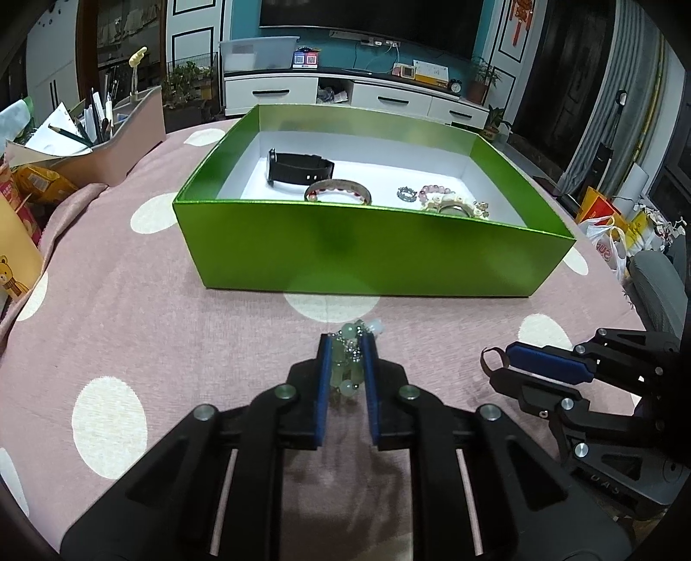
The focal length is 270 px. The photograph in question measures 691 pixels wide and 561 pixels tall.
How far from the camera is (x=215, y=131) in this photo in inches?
14.27

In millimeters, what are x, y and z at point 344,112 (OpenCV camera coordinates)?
(-1, -182, 262)

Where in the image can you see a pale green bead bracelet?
[349, 367]

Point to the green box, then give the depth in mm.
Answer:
[367, 255], 151 mm

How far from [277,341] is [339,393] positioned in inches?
1.89

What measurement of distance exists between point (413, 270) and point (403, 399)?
10.1 cm

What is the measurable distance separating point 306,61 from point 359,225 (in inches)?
72.13

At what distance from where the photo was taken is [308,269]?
15.7 cm

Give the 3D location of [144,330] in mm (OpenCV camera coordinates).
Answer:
(-137, 39, 140)

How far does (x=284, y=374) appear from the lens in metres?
0.141

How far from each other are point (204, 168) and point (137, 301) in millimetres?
110

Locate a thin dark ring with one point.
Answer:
(490,360)

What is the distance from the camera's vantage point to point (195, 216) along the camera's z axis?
12.1 cm

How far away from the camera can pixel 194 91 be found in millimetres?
1243

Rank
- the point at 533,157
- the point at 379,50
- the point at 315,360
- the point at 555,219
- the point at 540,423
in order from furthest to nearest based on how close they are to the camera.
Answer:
the point at 533,157, the point at 379,50, the point at 555,219, the point at 540,423, the point at 315,360

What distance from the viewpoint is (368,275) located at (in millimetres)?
165

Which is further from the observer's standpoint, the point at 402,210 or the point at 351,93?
the point at 351,93

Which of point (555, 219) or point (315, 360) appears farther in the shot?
point (555, 219)

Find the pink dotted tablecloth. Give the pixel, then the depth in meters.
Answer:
[173,337], 0.142 meters

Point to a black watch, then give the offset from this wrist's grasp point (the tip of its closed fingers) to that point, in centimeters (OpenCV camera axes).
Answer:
[298,168], offset (-4.4, -13.4, 10.4)

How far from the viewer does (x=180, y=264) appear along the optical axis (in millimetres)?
181

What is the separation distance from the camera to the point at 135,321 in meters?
0.142
